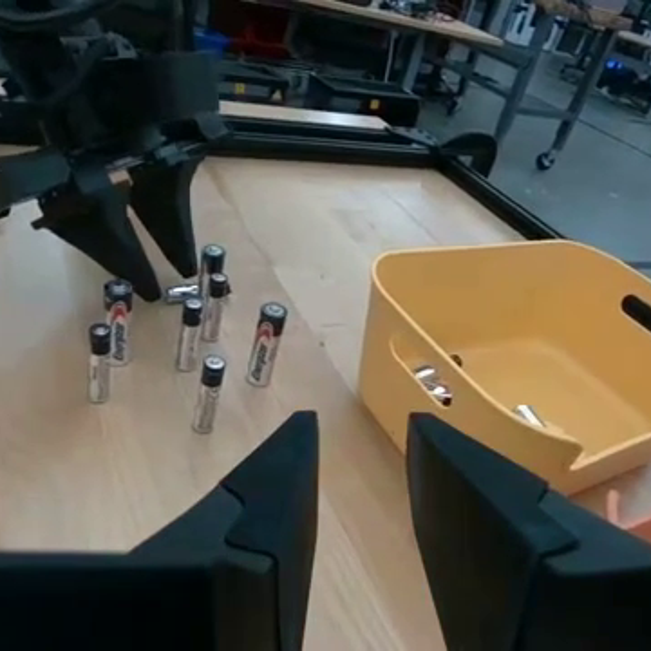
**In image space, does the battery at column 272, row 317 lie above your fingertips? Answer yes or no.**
Yes.

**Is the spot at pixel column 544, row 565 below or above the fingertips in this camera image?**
Below.

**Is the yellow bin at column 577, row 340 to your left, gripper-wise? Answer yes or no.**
No.

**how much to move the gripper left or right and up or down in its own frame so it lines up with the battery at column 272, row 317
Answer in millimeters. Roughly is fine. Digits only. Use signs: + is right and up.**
(-30, -46)

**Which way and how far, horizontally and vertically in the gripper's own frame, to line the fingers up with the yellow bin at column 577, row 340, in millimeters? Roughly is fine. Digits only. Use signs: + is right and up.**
(176, -95)

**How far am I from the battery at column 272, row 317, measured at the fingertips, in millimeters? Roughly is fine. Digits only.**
198

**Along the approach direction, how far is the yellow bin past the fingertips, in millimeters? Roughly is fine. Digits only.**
281

